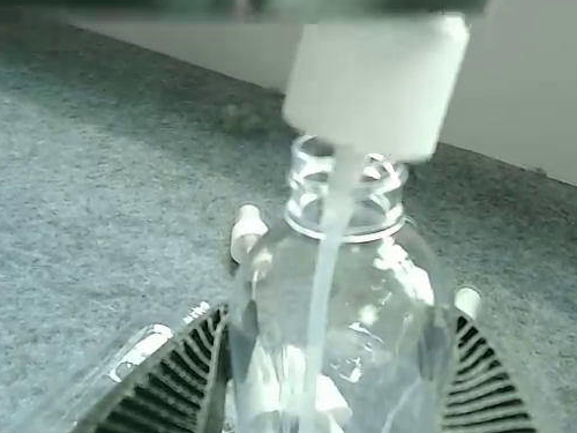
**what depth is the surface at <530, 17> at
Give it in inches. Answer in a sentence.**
The range from the camera to the surface at <530, 17> is 14.8 in.

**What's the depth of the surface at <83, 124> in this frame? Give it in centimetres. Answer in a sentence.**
The surface at <83, 124> has a depth from the camera of 41.5 cm.

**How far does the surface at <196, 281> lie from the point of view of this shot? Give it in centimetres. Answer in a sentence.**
The estimated depth of the surface at <196, 281> from the camera is 28.9 cm.

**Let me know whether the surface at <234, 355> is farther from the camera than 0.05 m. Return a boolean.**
true

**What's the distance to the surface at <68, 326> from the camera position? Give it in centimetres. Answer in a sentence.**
The camera sees the surface at <68, 326> at a depth of 25.6 cm.

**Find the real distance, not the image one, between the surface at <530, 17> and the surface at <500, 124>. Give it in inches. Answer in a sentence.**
A string stretched from the surface at <530, 17> to the surface at <500, 124> would measure 3.4 in.

